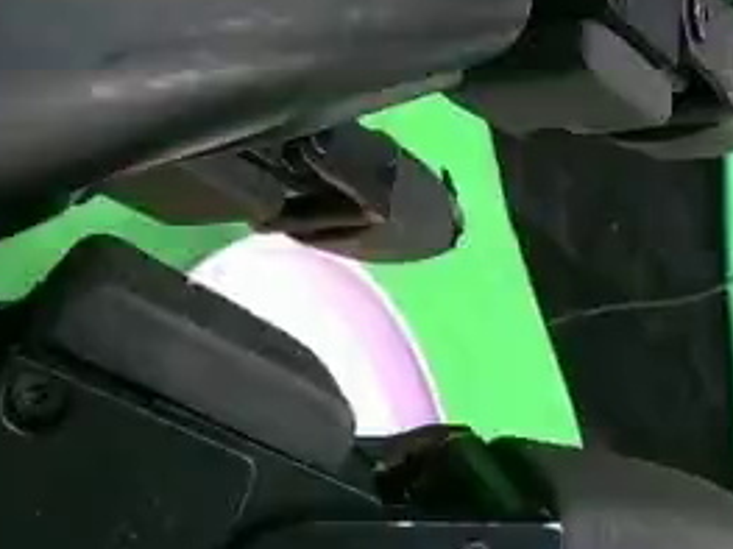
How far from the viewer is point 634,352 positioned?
0.92m

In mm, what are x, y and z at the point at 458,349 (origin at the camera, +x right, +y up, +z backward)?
(39, -32, -457)

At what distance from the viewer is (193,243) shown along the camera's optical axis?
0.943ft

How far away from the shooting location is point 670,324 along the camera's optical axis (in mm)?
901

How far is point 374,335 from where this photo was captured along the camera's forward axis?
1.123ft

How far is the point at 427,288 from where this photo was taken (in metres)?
0.44

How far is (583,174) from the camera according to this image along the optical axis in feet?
2.90

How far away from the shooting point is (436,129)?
0.47m

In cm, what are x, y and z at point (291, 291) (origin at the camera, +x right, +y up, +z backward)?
(-2.0, -0.5, -31.0)

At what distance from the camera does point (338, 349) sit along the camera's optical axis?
1.103ft

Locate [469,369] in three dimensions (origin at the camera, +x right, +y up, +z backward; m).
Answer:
(0.044, -0.040, -0.464)

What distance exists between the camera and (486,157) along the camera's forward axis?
0.53m
